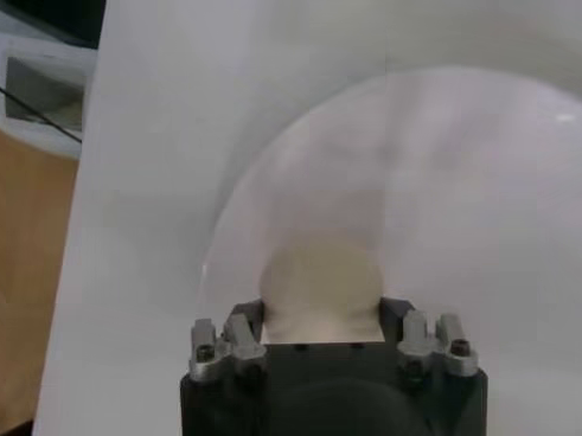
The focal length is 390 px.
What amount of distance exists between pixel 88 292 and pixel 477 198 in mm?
278

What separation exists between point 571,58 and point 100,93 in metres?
0.331

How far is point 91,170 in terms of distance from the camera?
286 mm

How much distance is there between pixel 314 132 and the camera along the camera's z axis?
24.8cm

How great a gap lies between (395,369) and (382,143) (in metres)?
0.153

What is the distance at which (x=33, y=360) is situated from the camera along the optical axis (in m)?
1.098

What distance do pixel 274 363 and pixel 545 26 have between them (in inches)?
11.19

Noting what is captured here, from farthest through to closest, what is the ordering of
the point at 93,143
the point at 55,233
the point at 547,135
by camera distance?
the point at 55,233
the point at 93,143
the point at 547,135

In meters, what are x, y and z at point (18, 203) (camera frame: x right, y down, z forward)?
(-0.748, -0.040, 1.106)

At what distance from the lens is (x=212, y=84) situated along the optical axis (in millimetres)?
280

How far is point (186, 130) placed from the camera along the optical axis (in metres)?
0.281

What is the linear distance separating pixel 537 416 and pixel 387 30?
284mm

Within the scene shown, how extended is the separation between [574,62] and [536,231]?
0.121 metres

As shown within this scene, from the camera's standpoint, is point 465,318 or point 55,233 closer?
point 465,318

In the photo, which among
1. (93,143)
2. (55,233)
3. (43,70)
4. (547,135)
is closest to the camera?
(547,135)

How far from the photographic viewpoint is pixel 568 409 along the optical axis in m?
0.249

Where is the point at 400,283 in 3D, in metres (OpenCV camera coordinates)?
(0.074, 0.044, 0.260)

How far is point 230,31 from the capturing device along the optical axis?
27.9cm

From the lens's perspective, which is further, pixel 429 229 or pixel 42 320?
pixel 42 320

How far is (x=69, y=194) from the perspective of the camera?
1091mm

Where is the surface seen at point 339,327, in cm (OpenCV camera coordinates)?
(2.8, 6.4, 22.5)

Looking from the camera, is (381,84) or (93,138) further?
(93,138)

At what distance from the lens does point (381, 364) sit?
5.80 inches
